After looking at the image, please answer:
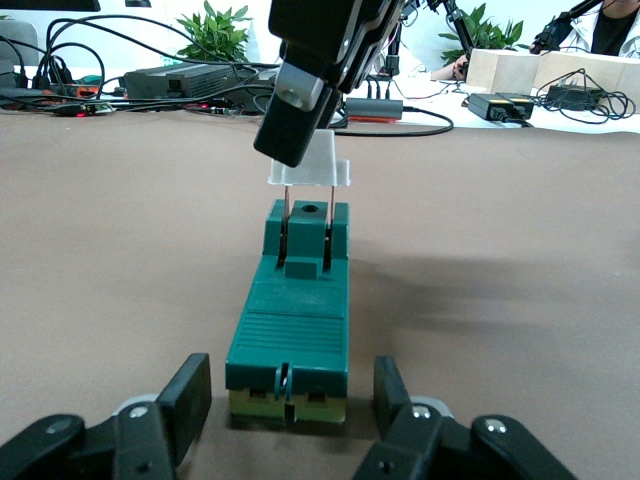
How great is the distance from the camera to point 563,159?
455 mm

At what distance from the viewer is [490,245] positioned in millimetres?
270

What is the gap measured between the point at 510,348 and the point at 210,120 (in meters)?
0.537

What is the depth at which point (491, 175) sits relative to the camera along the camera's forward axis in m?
0.400

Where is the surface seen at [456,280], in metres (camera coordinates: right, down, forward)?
(0.080, 0.022, 0.232)

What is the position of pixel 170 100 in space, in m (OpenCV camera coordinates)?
(-0.249, -0.235, 0.630)

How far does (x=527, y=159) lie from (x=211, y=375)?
17.14 inches

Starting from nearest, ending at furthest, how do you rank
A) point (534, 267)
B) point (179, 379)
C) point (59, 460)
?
1. point (59, 460)
2. point (179, 379)
3. point (534, 267)

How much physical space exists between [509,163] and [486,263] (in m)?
0.237

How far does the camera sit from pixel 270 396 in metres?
0.140

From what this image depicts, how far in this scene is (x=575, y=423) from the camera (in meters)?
0.149

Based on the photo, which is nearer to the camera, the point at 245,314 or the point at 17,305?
the point at 245,314

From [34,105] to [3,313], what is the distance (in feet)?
1.905

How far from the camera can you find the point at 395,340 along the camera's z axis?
0.187 metres

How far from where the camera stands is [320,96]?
164 mm

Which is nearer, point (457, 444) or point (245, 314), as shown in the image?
point (457, 444)

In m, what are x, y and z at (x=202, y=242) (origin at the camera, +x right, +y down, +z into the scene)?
(-0.083, -0.001, 0.265)

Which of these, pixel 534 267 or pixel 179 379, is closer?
pixel 179 379

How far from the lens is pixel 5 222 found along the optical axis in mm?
284

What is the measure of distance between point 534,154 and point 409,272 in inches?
13.16

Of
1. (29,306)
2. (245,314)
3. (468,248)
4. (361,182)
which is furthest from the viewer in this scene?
(361,182)

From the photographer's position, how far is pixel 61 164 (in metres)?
0.402

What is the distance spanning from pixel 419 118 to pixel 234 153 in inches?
13.41
